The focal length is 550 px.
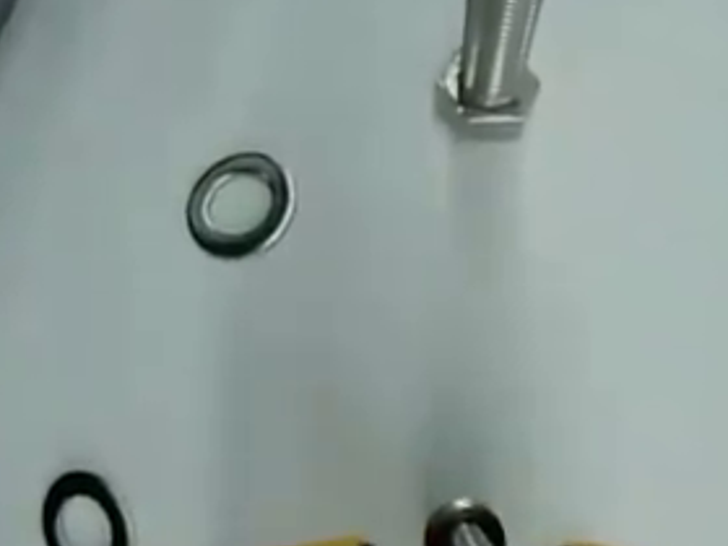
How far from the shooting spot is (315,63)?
7.34 inches

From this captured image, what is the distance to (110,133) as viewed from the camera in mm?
187

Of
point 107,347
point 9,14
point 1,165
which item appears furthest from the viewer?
point 9,14

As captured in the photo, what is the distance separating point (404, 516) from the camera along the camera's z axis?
136mm

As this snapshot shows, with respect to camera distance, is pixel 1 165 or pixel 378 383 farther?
pixel 1 165

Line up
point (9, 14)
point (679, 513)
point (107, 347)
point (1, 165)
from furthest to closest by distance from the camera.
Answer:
point (9, 14), point (1, 165), point (107, 347), point (679, 513)

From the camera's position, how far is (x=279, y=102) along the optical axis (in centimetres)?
18.2

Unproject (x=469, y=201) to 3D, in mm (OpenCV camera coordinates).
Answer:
(31, -22, 163)

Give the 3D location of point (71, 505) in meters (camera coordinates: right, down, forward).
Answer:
(-0.094, 0.070, 0.145)

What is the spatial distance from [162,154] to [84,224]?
3.7 centimetres

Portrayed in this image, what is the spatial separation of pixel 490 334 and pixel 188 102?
0.13m

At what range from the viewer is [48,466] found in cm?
15.0

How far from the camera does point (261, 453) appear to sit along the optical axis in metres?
0.14

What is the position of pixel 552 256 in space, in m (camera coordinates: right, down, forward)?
(0.055, -0.005, 0.155)

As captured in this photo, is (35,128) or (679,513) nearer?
(679,513)

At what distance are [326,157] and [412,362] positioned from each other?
70 mm

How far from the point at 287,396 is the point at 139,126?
11.3cm

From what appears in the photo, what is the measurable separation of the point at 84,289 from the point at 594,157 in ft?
0.56

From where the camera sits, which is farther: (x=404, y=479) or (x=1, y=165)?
(x=1, y=165)

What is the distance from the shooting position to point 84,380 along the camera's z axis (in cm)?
15.8

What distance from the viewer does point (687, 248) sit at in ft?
0.50

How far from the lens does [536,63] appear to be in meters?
0.18

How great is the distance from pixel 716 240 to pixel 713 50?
0.289 feet
